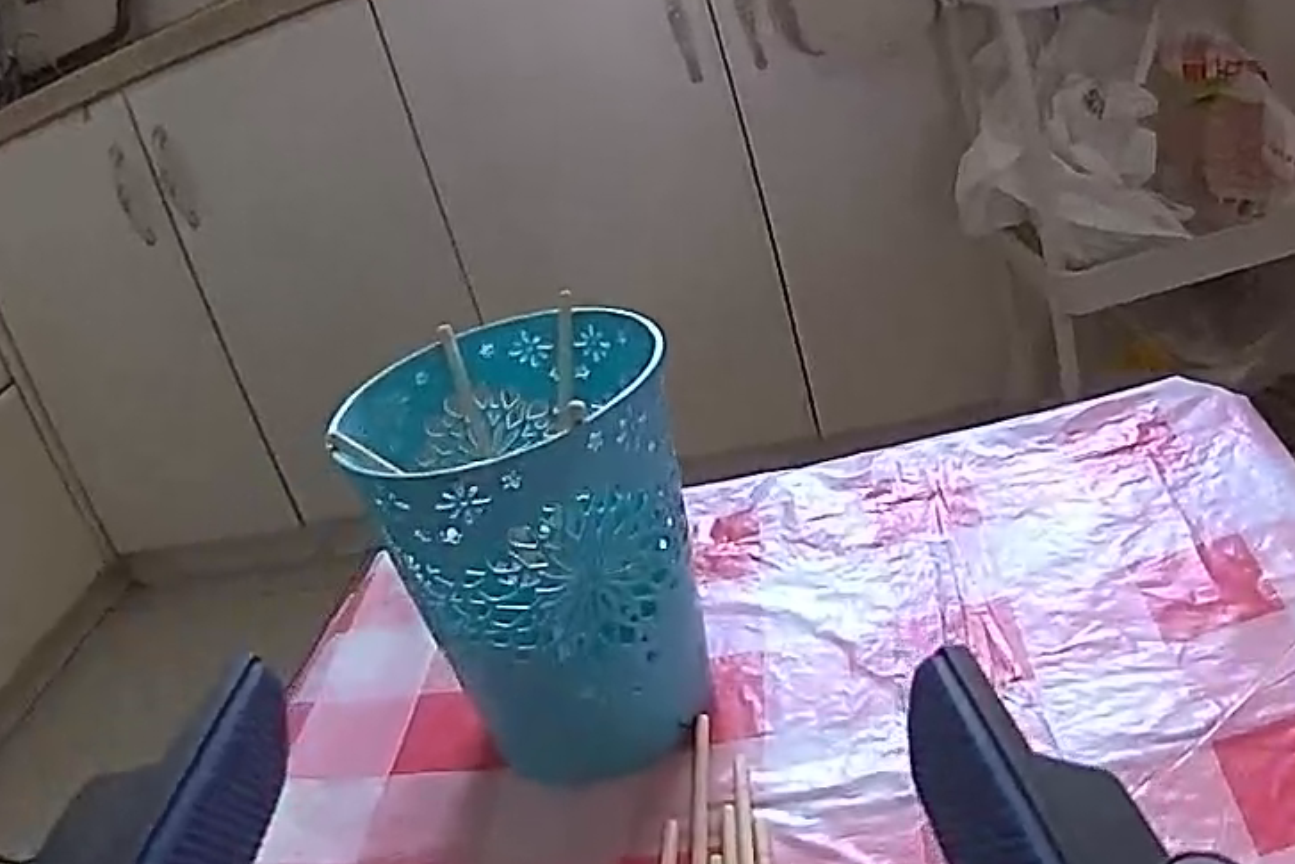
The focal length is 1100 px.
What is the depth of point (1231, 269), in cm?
89.3
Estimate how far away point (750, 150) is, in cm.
118.2
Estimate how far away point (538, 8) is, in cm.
115.3
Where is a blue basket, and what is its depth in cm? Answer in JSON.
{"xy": [537, 542], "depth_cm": 36.5}
